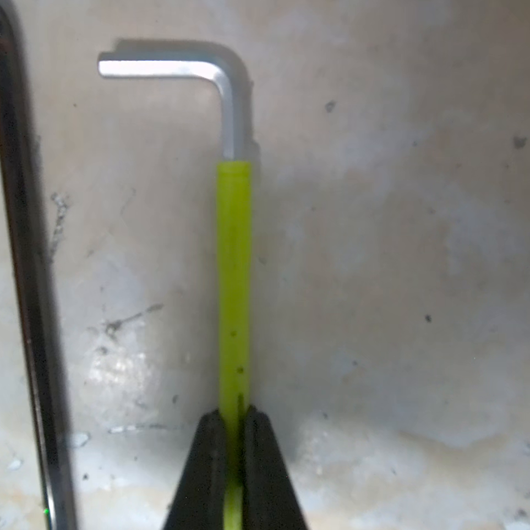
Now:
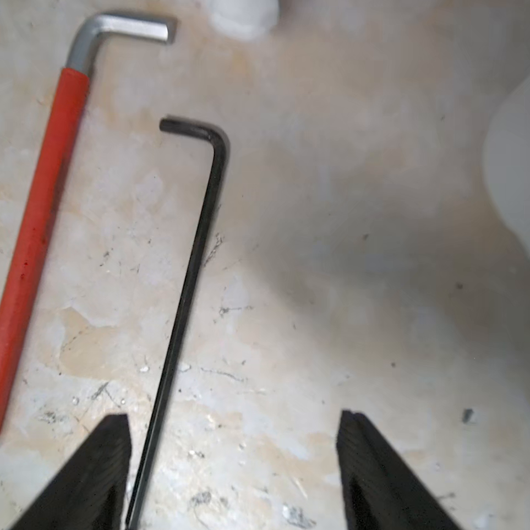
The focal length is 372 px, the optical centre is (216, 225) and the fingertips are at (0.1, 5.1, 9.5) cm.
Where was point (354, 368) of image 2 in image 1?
[363, 346]
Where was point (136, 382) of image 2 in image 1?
[10, 487]
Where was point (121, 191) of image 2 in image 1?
out of view
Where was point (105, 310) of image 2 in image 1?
out of view
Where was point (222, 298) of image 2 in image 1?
[103, 306]
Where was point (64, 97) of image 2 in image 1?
out of view
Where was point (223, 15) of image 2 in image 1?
out of view
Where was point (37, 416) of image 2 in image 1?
out of view
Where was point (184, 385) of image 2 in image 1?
[90, 466]
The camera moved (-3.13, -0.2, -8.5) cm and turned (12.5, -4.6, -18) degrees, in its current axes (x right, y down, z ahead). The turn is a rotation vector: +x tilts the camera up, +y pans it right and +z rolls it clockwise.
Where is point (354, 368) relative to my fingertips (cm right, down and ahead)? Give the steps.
Same point in image 1: (363, 346)
Lens distortion: small
Corrected for the turn = (363, 346) rotated by (-12.5, 4.6, 18) degrees = (352, 503)
Shift in y = 503 - 368 = 135 px
Pixels from centre = 503 - 225 = 278 px
Depth = (focal length * move down - pixels from centre * move ahead) / shift = (372 * (-0.2) - 278 * (-8.5)) / 135 = (-74.4 - (-2363)) / 135 = 2288.6 / 135 = 17.0 cm
Right of the camera: about 6.3 cm
Down from the camera: about 6.1 cm
From the fingertips = (right, down, depth) - fingertips = (6.3, 6.1, 17.0) - (0.1, 5.1, 9.5) = (6.2, 1.0, 7.5) cm
Between the fingers? no
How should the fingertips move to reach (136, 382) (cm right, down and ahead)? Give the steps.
Same point in image 1: (10, 487)
Lens distortion: small
Corrected for the turn = (10, 487) rotated by (-12.5, 4.6, 18) degrees = (-76, 522)
Shift in x = -76 - 136 = -212 px
Pixels from centre = -76 - 216 = -292 px
Depth = (focal length * move right - pixels from centre * move ahead) / shift = (372 * (-3.13) - (-292) * (-8.5)) / (-212) = (-1164.36 - 2482) / (-212) = -3646.36 / (-212) = 17.2 cm
Right of the camera: about -3.7 cm
Down from the camera: about 6.8 cm
From the fingertips = (right, down, depth) - fingertips = (-3.7, 6.8, 17.2) - (0.1, 5.1, 9.5) = (-3.8, 1.7, 7.7) cm
Between the fingers? no
